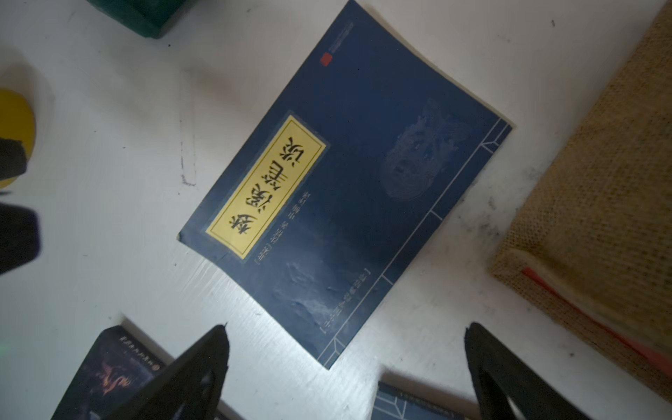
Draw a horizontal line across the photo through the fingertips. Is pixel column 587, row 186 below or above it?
Above
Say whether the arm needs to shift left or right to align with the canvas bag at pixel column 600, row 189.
Right
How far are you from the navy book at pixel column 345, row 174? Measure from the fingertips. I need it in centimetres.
About 9.5 centimetres
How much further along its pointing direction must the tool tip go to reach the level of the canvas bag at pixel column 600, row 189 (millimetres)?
About 34 millimetres
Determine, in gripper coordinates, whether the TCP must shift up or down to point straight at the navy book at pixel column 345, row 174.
Up
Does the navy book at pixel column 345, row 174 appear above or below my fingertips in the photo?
Above
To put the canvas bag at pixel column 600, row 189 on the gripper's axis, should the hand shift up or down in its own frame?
Up
